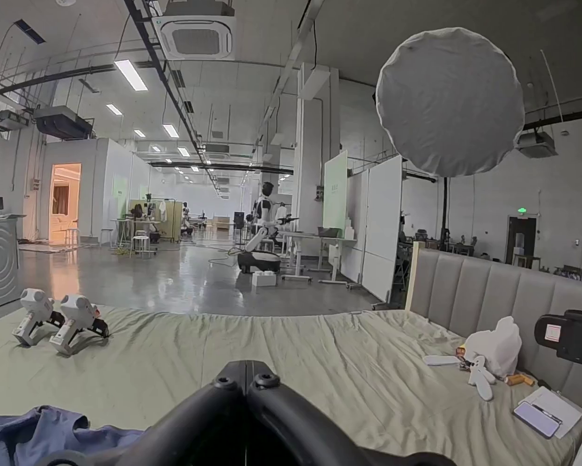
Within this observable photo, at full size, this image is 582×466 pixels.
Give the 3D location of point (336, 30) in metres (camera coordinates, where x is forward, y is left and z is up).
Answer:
(4.576, -1.140, 4.265)

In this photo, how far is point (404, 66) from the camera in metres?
1.087

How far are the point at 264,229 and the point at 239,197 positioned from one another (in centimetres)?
361.2

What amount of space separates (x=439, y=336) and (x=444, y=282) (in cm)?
26.9

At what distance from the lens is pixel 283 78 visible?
564.5 cm

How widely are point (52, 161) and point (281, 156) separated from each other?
22.558 feet

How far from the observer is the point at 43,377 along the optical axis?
0.405 metres

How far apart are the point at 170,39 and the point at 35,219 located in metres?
6.202

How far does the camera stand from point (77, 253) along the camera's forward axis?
15.015ft

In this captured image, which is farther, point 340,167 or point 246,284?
point 340,167

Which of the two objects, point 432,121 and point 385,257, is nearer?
point 432,121

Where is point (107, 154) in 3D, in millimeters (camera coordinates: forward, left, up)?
(5696, 4753, 2185)

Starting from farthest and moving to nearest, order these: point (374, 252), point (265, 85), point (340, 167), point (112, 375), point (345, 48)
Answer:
point (265, 85) > point (345, 48) > point (340, 167) > point (374, 252) > point (112, 375)

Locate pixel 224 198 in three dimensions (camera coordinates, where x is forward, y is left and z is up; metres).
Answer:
(7.572, 1.920, 1.032)

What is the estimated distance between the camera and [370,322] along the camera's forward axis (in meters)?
1.188

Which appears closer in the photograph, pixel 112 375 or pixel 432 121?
pixel 112 375

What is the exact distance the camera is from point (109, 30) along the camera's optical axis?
12.072 feet

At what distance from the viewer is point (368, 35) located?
4585 millimetres

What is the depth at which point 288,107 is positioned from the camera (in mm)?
7178

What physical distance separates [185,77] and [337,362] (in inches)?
314.28

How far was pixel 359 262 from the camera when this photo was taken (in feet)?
13.047

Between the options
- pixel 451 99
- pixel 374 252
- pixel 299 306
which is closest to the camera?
pixel 451 99

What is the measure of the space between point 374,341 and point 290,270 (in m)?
3.724
